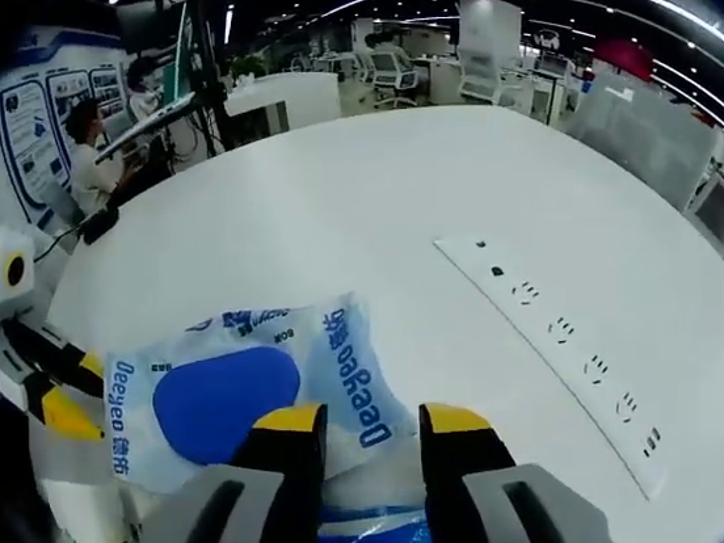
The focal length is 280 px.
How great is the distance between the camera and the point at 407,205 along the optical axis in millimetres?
295

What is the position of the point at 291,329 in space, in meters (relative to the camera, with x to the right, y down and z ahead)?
(-0.048, 0.040, 0.183)

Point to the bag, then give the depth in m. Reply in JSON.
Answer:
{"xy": [227, 402], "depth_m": 0.143}

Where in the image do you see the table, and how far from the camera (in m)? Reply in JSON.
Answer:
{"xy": [358, 210], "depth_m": 0.293}

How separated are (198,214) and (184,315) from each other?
0.18 metres

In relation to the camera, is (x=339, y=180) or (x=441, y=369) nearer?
(x=441, y=369)

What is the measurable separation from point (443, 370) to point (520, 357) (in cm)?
5.7

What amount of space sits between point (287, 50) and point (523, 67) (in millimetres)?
4041

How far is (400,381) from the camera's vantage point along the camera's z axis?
0.16 meters

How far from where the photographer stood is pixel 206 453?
4.67 inches

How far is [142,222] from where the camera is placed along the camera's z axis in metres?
0.35

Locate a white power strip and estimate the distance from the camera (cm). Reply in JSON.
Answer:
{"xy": [565, 349], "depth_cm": 16.1}

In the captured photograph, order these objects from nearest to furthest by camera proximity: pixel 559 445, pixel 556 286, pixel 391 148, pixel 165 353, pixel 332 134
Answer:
pixel 559 445
pixel 165 353
pixel 556 286
pixel 391 148
pixel 332 134

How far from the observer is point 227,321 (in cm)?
19.1

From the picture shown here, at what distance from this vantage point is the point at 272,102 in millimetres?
1626

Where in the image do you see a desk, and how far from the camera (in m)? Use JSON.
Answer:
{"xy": [226, 211], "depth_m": 0.321}

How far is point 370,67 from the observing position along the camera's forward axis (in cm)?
314.4

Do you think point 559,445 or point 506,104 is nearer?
point 559,445

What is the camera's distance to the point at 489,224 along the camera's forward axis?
26.5cm

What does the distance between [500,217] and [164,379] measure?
1.143ft

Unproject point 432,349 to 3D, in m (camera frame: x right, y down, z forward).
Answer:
(0.047, 0.052, 0.176)
